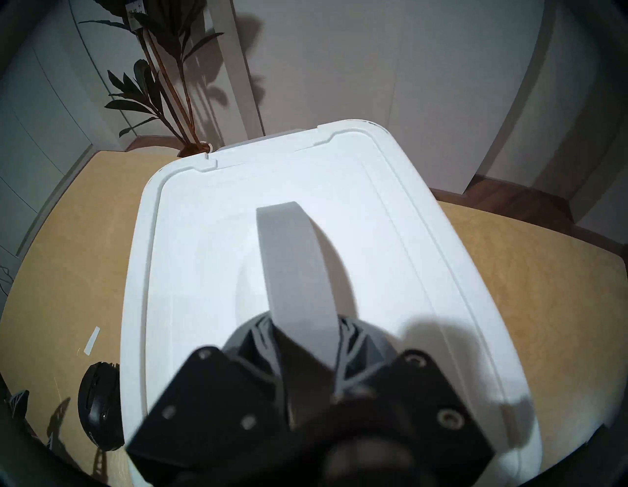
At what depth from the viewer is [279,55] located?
1.110 meters

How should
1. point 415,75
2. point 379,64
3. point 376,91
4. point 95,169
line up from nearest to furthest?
point 95,169 < point 415,75 < point 379,64 < point 376,91

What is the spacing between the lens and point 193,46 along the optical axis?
0.960 metres

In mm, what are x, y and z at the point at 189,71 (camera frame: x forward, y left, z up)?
(1088, 628, 883)

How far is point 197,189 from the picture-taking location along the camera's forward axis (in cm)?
17.4

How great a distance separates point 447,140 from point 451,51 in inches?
17.20

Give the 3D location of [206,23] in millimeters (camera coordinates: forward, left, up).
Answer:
(864, 458, 964)

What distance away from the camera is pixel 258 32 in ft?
3.360

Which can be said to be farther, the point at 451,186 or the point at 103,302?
the point at 451,186

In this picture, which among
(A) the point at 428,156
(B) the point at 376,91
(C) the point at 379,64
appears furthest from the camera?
(A) the point at 428,156

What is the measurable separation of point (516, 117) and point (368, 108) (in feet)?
2.522

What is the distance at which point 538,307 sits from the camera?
0.261m

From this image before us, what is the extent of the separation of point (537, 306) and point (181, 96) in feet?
5.383

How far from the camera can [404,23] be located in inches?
29.76

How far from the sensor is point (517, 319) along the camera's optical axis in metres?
0.259

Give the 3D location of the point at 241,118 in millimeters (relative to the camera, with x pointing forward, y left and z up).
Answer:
(1301, 393, 705)

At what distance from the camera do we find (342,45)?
98.7 cm

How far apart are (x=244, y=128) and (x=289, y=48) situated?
0.496 meters

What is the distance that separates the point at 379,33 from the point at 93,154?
8.187 ft

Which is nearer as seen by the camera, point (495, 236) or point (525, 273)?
point (525, 273)

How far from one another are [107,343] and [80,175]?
466 millimetres

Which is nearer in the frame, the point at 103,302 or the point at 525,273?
the point at 525,273

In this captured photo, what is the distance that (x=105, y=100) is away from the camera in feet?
5.010
